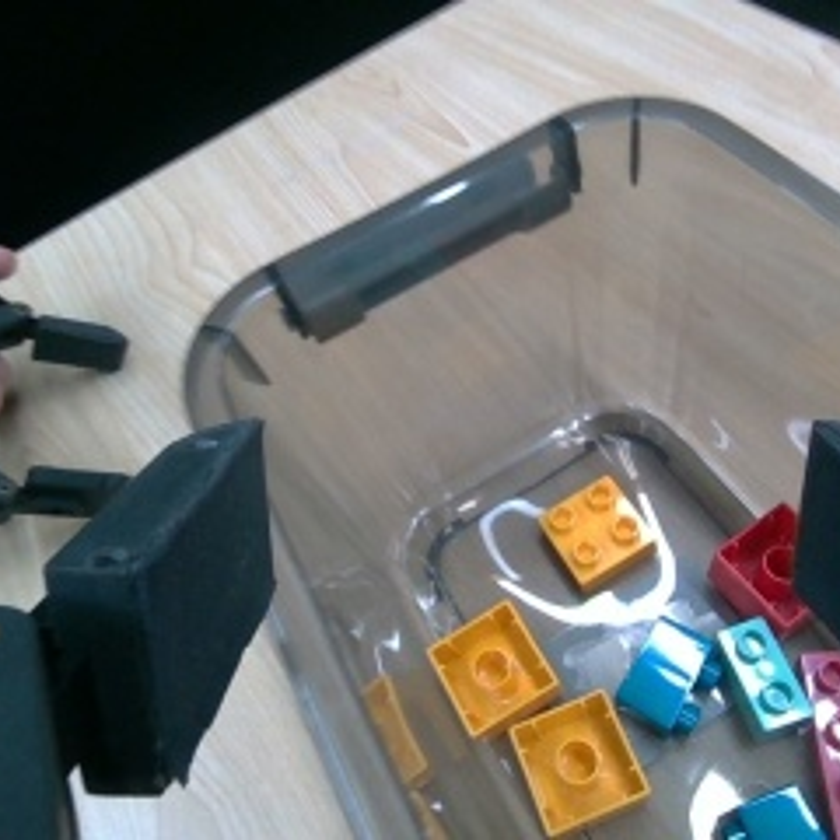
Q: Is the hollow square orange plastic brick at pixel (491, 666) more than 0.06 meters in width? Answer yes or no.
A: No.
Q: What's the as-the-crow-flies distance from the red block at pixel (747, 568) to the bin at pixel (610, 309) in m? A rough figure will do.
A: 0.10 meters.
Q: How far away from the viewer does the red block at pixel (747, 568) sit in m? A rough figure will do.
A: 0.25 meters.
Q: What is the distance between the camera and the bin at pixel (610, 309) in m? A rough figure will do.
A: 0.27 meters.
